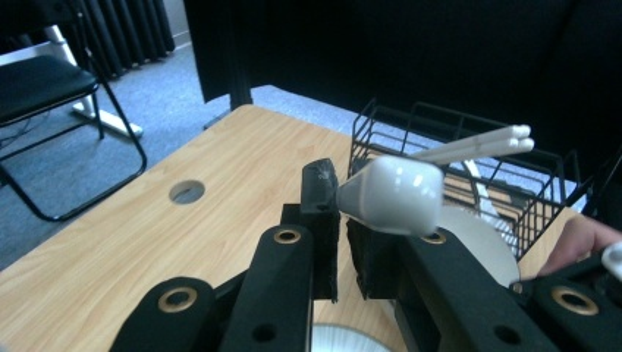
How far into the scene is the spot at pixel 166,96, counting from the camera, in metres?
Around 1.878 metres.

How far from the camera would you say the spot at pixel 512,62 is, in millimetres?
1013 millimetres or so.

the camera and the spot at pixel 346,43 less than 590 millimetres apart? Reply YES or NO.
NO

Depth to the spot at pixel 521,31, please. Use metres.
It's roughly 0.956 metres from the lens.

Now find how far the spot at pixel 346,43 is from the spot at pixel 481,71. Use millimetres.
Straight line: 518 millimetres.

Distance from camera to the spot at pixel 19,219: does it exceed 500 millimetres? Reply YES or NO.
YES

